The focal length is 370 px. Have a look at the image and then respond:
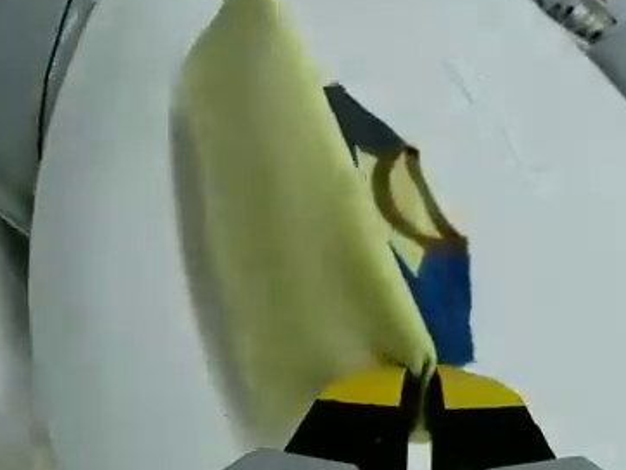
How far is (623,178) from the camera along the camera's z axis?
466 mm

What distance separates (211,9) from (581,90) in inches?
29.82

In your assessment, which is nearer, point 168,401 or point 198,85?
point 168,401

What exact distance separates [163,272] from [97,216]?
0.09 metres

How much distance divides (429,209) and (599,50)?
1.79 m

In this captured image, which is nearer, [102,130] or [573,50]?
[102,130]

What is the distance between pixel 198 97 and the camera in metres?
0.28

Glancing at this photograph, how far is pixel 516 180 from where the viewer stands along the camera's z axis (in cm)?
40.4

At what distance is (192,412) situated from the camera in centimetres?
23.7

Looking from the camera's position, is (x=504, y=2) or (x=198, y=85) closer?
(x=198, y=85)

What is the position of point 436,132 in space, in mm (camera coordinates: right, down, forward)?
(149, -127, 419)

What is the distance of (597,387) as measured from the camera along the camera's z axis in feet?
0.91

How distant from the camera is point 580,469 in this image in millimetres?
46

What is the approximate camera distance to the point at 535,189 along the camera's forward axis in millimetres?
404

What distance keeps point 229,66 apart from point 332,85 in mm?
208

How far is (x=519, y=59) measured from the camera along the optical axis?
1.912 ft

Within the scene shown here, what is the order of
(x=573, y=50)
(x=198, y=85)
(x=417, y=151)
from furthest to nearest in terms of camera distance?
(x=573, y=50)
(x=417, y=151)
(x=198, y=85)

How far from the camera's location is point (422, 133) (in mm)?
411

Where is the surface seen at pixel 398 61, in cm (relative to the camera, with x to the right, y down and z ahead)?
(11.5, -25.3, 48.0)

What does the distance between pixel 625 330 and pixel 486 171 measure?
27.4 cm

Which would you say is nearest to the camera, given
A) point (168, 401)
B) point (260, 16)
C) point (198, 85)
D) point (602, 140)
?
point (260, 16)

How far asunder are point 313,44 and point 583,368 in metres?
0.53

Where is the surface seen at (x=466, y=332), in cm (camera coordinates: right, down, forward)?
(12.9, 8.8, 29.3)
